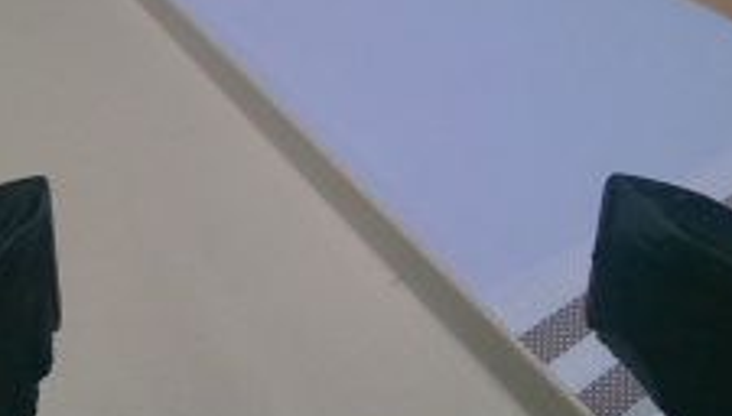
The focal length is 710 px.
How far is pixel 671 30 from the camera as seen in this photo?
370 millimetres

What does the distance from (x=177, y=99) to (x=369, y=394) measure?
14.7 cm

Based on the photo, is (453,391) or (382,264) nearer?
(453,391)

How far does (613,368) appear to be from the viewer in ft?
0.747

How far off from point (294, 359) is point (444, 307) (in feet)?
0.162

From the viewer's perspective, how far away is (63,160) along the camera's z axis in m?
0.252

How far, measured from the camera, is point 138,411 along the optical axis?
0.193 meters

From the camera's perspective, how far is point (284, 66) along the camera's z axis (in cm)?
31.2

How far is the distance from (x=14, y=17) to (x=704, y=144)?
30.7 centimetres

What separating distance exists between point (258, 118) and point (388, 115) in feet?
0.183

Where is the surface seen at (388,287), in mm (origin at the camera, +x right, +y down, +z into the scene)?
(7, 26, 236)

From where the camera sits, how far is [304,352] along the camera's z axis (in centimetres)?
21.4

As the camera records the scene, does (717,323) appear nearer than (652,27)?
Yes

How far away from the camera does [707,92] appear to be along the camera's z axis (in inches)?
13.23

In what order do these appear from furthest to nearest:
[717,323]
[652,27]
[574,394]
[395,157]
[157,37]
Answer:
[652,27], [157,37], [395,157], [574,394], [717,323]

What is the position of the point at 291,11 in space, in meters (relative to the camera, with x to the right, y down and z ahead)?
(-0.037, -0.097, 0.342)

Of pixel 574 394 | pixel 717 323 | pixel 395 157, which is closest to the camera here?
pixel 717 323

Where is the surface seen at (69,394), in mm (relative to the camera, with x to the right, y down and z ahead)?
(-84, 53, 193)

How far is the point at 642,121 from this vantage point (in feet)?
1.035

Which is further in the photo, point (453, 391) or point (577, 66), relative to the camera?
point (577, 66)

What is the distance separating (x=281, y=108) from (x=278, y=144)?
0.046 ft

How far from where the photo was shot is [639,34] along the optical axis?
363 millimetres

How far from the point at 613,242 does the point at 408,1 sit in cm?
28.6
